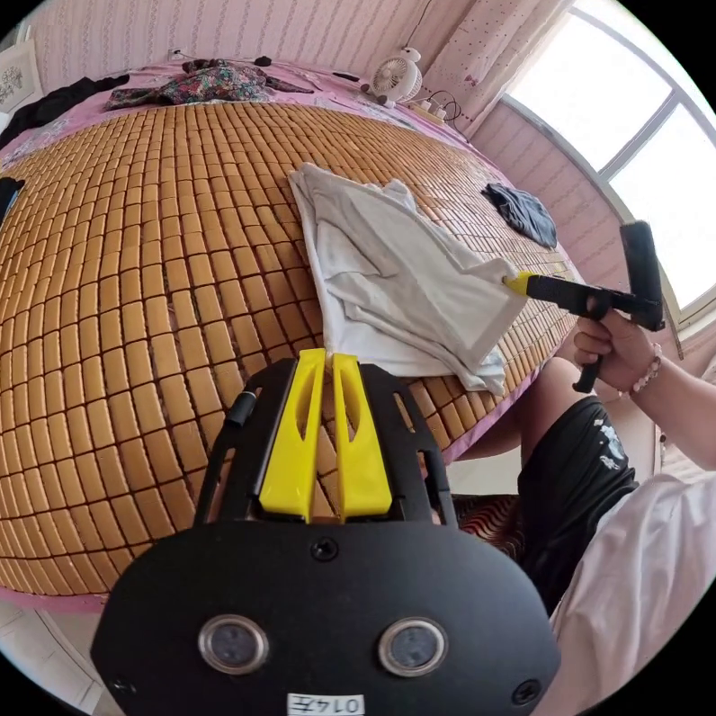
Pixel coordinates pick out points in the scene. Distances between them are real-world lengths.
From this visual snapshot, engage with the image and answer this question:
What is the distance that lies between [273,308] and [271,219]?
147 millimetres

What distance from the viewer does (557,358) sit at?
0.54 metres

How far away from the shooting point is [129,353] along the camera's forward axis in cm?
17.8

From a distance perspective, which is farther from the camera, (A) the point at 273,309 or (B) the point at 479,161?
(B) the point at 479,161

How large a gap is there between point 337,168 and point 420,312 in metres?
0.37

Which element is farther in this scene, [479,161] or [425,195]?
[479,161]

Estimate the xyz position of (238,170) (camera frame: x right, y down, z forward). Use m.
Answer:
(-0.196, -0.318, 0.324)

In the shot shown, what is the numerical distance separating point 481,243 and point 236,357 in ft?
1.94

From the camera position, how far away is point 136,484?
146 millimetres

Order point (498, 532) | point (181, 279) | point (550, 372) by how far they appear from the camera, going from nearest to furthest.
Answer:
point (181, 279) → point (498, 532) → point (550, 372)

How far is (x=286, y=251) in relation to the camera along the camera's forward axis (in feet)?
0.96

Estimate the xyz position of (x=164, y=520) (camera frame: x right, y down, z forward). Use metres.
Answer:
(-0.159, 0.140, 0.146)

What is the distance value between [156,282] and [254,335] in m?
0.13

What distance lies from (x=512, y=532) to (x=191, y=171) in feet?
2.76

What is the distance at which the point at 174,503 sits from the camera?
15.6 cm

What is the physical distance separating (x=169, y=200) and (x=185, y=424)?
1.031 feet

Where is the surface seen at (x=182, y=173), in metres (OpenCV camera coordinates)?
(-0.279, -0.300, 0.275)

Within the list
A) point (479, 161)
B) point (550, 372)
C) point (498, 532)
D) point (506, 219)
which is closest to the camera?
point (498, 532)

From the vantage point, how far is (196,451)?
0.592 feet

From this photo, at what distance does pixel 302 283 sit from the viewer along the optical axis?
0.936 ft

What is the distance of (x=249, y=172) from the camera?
32.8 cm

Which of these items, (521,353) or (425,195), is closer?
(521,353)

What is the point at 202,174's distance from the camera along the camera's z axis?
0.29m
